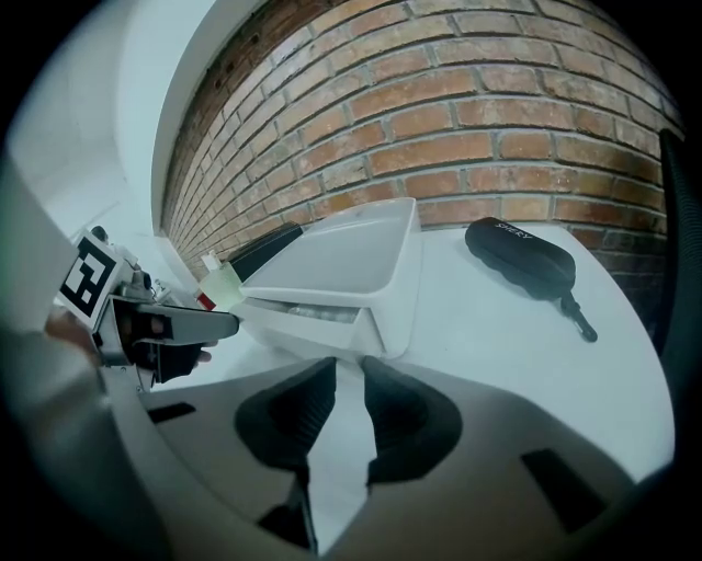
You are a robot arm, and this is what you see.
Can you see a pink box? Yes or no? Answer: No
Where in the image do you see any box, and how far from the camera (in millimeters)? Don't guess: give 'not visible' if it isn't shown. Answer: [340, 263], 150 mm
